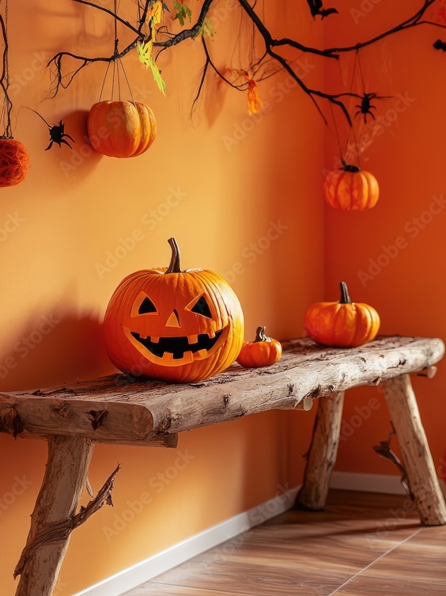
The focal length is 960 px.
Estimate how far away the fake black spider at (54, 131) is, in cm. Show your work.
Opposite edges: (25, 107), (72, 148)
Real size ≈ 14.1 cm
Size in the image = √((72 − 25)² + (148 − 107)²) = 62 px
Depth = focal length × real size / size in the image = 960 × 14.1 / 62 = 218.3 cm
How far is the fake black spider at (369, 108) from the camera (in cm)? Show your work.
Opposite edges: (383, 95), (364, 123)
Real size ≈ 11.6 cm
Size in the image = √((383 − 364)² + (123 − 95)²) = 34 px
Depth = focal length × real size / size in the image = 960 × 11.6 / 34 = 327.5 cm
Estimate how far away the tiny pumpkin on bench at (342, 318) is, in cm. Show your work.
Opposite edges: (318, 343), (368, 304)
Real size ≈ 19.5 cm
Size in the image = √((368 − 318)² + (343 − 304)²) = 63 px
Depth = focal length × real size / size in the image = 960 × 19.5 / 63 = 297.1 cm
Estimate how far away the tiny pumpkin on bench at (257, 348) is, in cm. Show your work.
Opposite edges: (265, 328), (236, 362)
Real size ≈ 11.6 cm
Size in the image = √((265 − 236)² + (362 − 328)²) = 45 px
Depth = focal length × real size / size in the image = 960 × 11.6 / 45 = 247.5 cm
